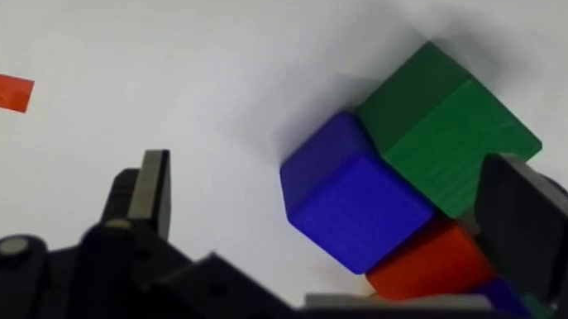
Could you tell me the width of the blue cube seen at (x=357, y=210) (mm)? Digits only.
65
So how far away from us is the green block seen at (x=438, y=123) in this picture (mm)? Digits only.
235
